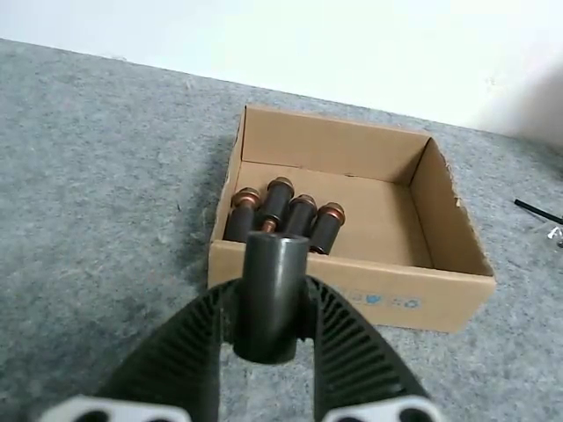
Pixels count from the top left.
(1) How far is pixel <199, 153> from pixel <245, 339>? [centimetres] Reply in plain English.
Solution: Pixel <199, 153> and pixel <245, 339> are 24.2 centimetres apart.
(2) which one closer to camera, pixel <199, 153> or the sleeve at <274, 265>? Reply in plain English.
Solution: The nearer to the camera, of pixel <199, 153> and the sleeve at <274, 265>, is the sleeve at <274, 265>.
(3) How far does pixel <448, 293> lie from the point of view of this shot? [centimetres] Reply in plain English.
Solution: Along the camera's viewing axis, pixel <448, 293> is 21.3 centimetres out.
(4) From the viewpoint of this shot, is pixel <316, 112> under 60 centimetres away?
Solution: Yep
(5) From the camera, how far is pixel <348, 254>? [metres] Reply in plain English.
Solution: The distance from the camera to pixel <348, 254> is 0.273 metres.
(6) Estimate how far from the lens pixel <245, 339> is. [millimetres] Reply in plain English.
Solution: The range from the camera to pixel <245, 339> is 116 millimetres.
